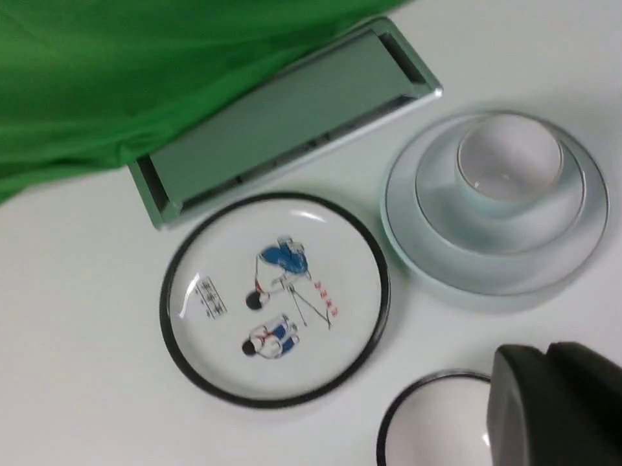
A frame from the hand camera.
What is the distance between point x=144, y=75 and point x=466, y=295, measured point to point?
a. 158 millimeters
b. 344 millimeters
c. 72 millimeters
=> b
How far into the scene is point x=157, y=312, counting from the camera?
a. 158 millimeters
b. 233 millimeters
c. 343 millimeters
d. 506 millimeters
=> d
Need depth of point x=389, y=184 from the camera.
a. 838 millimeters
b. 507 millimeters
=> b
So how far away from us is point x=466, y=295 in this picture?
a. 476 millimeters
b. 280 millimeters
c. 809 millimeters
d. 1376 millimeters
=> a
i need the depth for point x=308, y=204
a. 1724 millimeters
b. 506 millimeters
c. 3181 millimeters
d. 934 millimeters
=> b
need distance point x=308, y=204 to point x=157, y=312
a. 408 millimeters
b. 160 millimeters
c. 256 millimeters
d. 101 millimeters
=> b
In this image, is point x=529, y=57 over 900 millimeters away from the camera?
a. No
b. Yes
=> a
